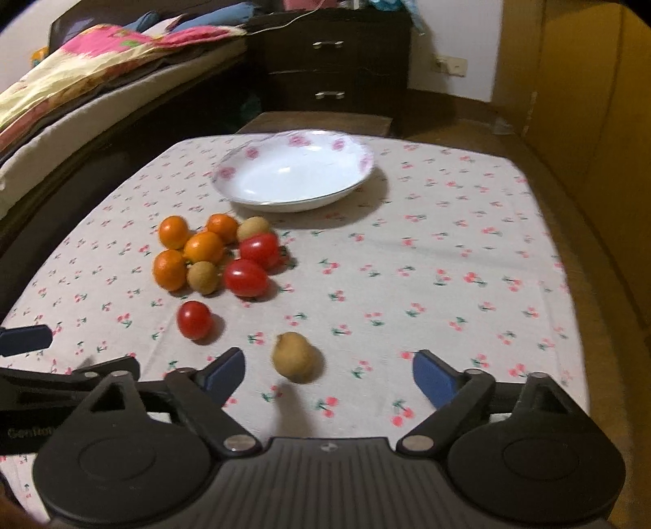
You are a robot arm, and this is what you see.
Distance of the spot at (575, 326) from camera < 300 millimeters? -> yes
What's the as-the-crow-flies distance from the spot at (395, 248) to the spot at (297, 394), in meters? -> They're about 0.15 meters apart.
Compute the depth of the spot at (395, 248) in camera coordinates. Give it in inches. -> Its depth is about 11 inches.
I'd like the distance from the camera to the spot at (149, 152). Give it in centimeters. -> The camera is 51 centimeters from the spot at (149, 152).
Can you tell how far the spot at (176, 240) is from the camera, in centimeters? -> It's about 27 centimeters away.
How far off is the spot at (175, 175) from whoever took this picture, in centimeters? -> Its depth is about 39 centimeters.
